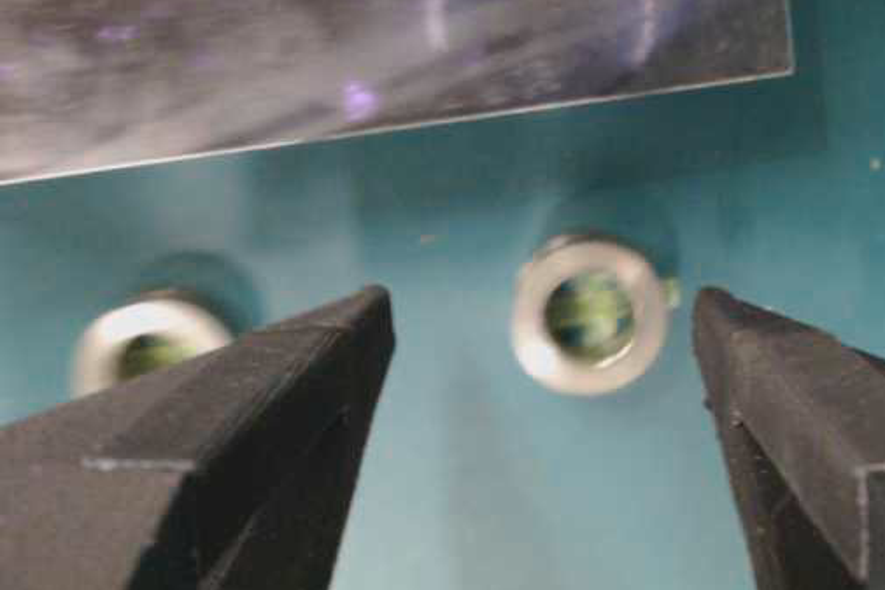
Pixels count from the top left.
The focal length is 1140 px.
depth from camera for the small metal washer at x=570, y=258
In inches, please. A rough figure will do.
It's 7 in away.

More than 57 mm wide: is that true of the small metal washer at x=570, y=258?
no

